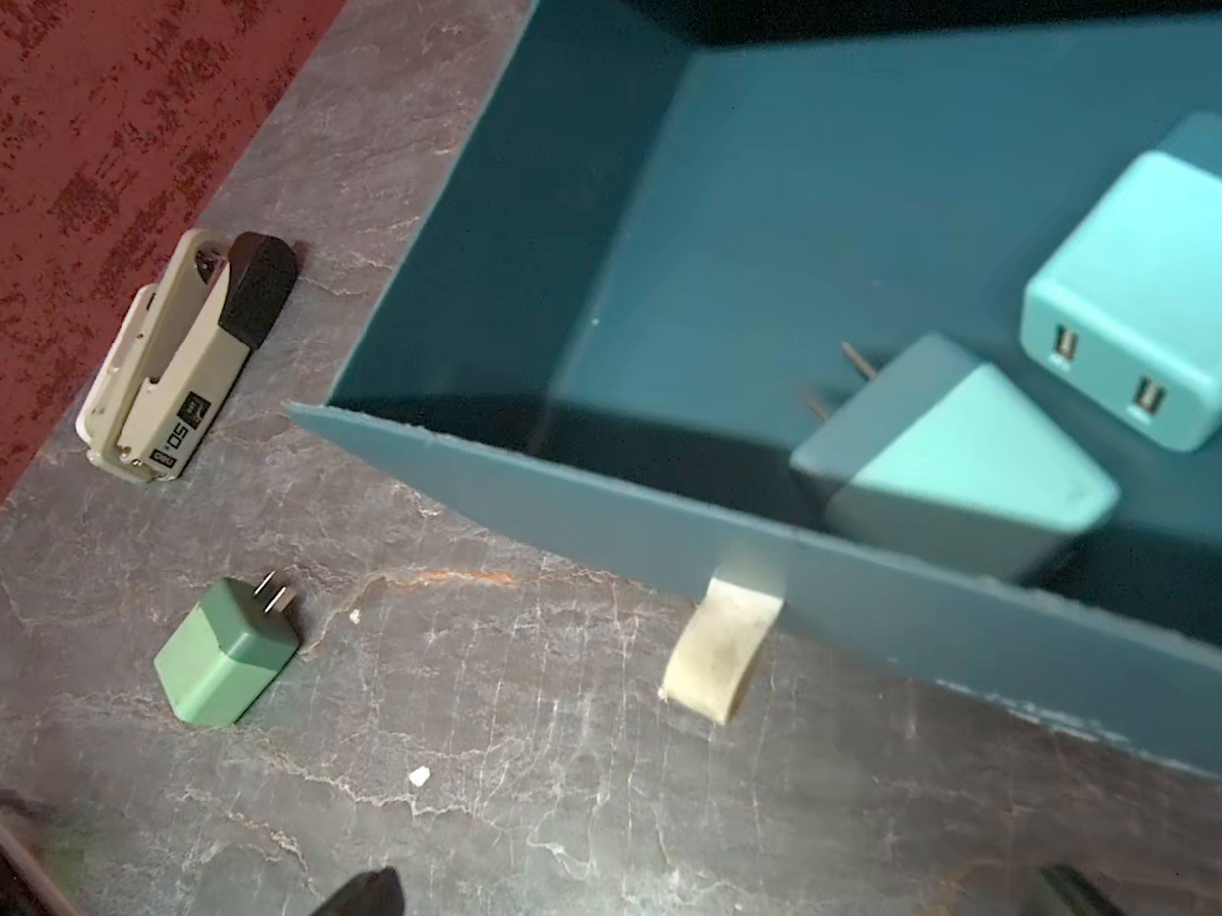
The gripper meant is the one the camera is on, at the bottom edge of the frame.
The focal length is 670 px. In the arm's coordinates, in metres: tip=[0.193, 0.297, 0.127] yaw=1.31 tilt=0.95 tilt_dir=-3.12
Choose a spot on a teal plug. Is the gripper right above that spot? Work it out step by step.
Teal plug: pixel (941, 470)
Going straight down, the gripper lands at: (849, 891)
Error right in the picture ~ 0.040 m
Error up in the picture ~ 0.068 m
Picture right, in the arm's axes = (cos(yaw), sin(yaw)) = (cos(1.31), sin(1.31)) = (0.258, 0.966)
Picture up, in the arm's axes = (-sin(yaw), cos(yaw)) = (-0.966, 0.258)
Move = error right * picture right + error up * picture up = 0.040 * (0.258, 0.966) + 0.068 * (-0.966, 0.258) = (-0.055, 0.056) m
Target = tip + move = (0.193, 0.297) + (-0.055, 0.056) = (0.138, 0.353) m
Distance to move = sqrt((-0.055)**2 + 0.056**2) = 0.078 m
Lined up (within 0.02 m)? 0.078 >= 0.02, so no
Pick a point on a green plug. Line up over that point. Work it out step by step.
Green plug: pixel (230, 648)
Going straight down, the gripper lands at: (849, 891)
Error right in the picture ~ -0.242 m
Error up in the picture ~ 0.081 m
Picture right, in the arm's axes = (cos(yaw), sin(yaw)) = (cos(1.31), sin(1.31)) = (0.258, 0.966)
Picture up, in the arm's axes = (-sin(yaw), cos(yaw)) = (-0.966, 0.258)
Move = error right * picture right + error up * picture up = -0.242 * (0.258, 0.966) + 0.081 * (-0.966, 0.258) = (-0.141, -0.213) m
Target = tip + move = (0.193, 0.297) + (-0.141, -0.213) = (0.052, 0.084) m
Distance to move = sqrt((-0.141)**2 + (-0.213)**2) = 0.255 m
Lined up before moving (within 0.02 m)? 0.255 >= 0.02, so no
